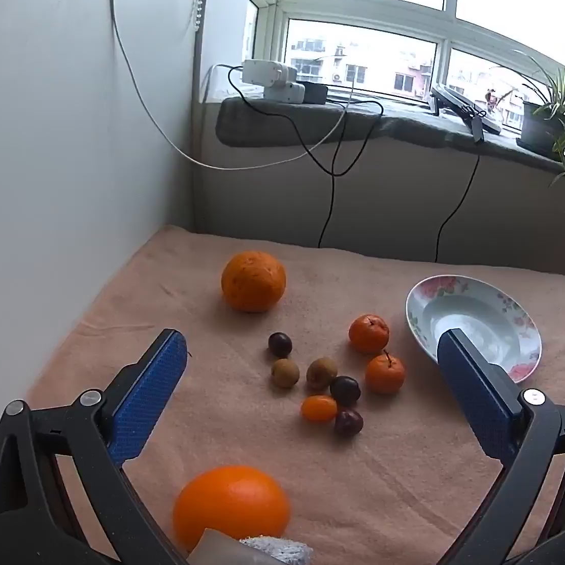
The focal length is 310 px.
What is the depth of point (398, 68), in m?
1.142
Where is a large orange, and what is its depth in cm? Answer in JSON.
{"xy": [255, 279], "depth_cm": 32.0}
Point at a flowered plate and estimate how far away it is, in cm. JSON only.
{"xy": [497, 325], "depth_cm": 33.6}
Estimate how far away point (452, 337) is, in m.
0.097
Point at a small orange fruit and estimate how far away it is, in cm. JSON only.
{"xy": [384, 375], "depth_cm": 25.3}
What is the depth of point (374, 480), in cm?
18.3
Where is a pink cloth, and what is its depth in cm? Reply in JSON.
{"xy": [390, 495], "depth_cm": 17.1}
